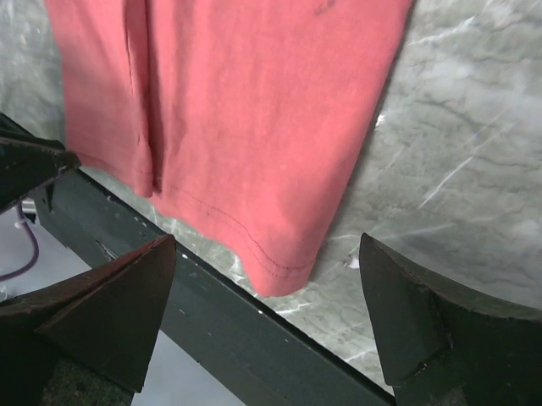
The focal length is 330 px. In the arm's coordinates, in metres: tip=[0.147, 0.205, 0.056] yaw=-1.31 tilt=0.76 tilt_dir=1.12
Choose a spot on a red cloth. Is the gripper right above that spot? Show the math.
Red cloth: at (230, 109)
Where the gripper would land: (303, 217)
Gap right in the image ~ -0.059 m
Gap up in the image ~ 0.048 m
Image right, in the arm's axes = (cos(yaw), sin(yaw)) = (cos(-1.31), sin(-1.31)) = (0.258, -0.966)
Image up, in the arm's axes = (-sin(yaw), cos(yaw)) = (0.966, 0.258)
Move = gap right * image right + gap up * image up = -0.059 * (0.258, -0.966) + 0.048 * (0.966, 0.258) = (0.031, 0.069) m
Goal = tip + move = (0.147, 0.205) + (0.031, 0.069) = (0.178, 0.274) m
Distance to move = sqrt(0.031**2 + 0.069**2) = 0.076 m
Lined up (within 0.02 m)? 0.076 >= 0.02, so no
